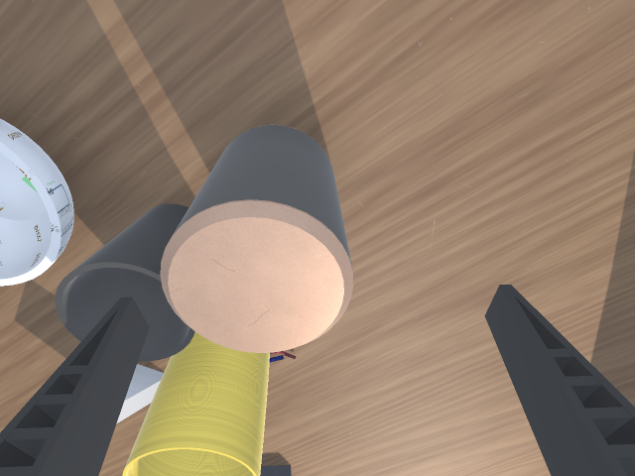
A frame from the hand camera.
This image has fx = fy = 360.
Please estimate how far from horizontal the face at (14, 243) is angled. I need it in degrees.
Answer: about 47°
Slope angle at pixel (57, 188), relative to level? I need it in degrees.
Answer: about 84°
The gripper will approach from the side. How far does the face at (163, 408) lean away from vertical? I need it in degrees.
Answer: about 1°
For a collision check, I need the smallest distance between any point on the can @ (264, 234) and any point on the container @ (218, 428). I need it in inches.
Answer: about 2.6 inches
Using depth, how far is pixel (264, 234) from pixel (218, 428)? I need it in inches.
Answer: about 5.1 inches
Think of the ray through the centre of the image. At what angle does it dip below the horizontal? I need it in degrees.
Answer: about 58°
